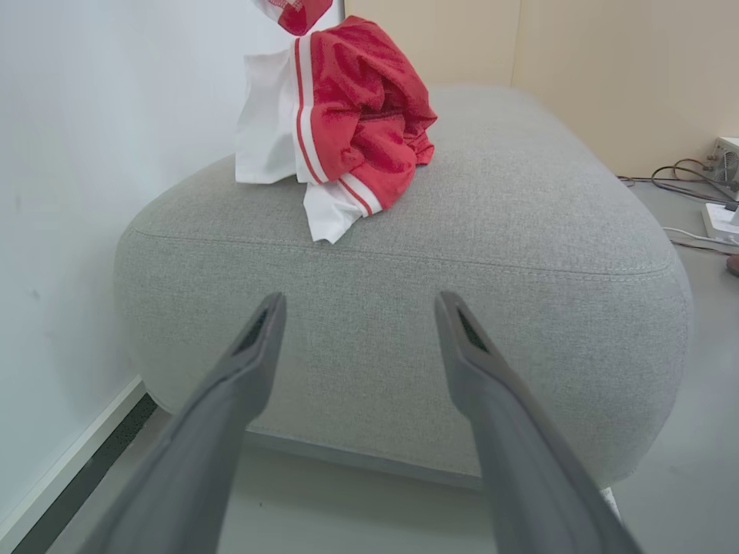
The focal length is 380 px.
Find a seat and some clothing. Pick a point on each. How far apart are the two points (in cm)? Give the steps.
Seat: pixel (478, 229), depth ≈ 30.7 cm
Clothing: pixel (356, 116), depth ≈ 32.6 cm
Difference across the image ≈ 14.1 cm
Depth difference = 32.6 − 30.7 = 1.9 cm
Distance = √(difference across the image² + depth difference²) = √(14.1² + 1.9²) = 14.2 cm
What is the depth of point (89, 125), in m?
0.43
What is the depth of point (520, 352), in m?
0.28
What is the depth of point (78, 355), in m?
0.45
